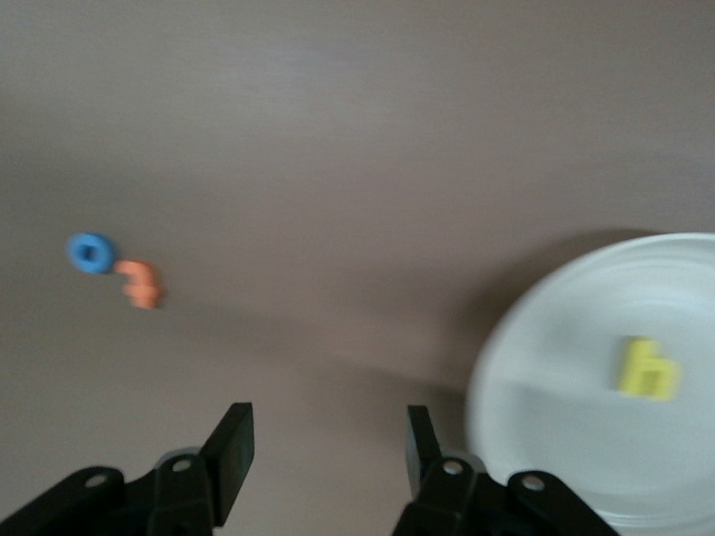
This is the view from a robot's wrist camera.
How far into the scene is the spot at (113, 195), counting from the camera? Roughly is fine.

11 inches.

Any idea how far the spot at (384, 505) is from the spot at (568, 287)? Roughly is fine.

7 inches.

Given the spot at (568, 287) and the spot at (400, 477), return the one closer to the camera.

The spot at (568, 287).

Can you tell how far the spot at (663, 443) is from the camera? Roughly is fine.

10 inches.

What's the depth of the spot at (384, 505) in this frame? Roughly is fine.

11 inches.

